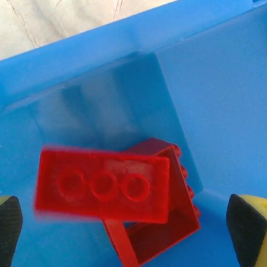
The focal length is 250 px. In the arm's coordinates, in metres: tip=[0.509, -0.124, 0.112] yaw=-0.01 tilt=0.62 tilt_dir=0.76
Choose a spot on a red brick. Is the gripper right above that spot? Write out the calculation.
Red brick: at (102, 184)
Where the gripper would land: (95, 186)
Gap right in the image ~ 0.004 m
Gap up in the image ~ 0.001 m
Image right, in the arm's axes = (cos(yaw), sin(yaw)) = (cos(-0.01), sin(-0.01)) = (1.000, -0.010)
Image up, in the arm's axes = (-sin(yaw), cos(yaw)) = (0.010, 1.000)
Move = gap right * image right + gap up * image up = 0.004 * (1.000, -0.010) + 0.001 * (0.010, 1.000) = (0.004, 0.001) m
New position = tip + move = (0.509, -0.124) + (0.004, 0.001) = (0.513, -0.123) m
Distance to move = sqrt(0.004**2 + 0.001**2) = 0.004 m
Lined up (within 0.02 m)? 0.004 < 0.02, so yes
